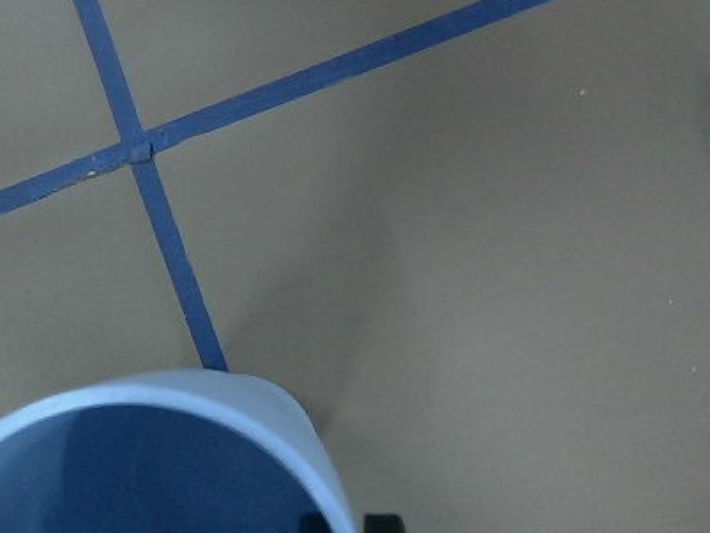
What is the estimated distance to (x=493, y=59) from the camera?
0.333 m

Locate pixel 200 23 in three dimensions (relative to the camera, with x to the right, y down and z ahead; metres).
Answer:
(-0.063, -0.100, 0.333)

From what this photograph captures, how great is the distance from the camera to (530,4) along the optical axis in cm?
33.1

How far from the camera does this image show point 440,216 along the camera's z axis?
33.8cm

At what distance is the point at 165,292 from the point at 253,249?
42 millimetres

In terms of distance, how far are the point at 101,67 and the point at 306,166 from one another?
95 millimetres

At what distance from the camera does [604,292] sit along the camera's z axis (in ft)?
1.114

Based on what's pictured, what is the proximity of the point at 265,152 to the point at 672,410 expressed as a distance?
196mm

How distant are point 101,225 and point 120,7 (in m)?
0.090

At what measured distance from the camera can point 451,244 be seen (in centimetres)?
33.9

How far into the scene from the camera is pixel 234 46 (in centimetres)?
33.4

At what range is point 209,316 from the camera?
1.127 feet

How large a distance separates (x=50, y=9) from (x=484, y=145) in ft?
0.616

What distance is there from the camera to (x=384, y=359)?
1.126 ft

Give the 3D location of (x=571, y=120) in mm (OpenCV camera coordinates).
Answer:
(86, -58, 335)

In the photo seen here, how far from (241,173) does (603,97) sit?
148 mm

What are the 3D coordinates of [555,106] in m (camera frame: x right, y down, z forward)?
(0.079, -0.064, 0.334)

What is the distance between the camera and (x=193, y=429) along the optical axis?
0.837ft
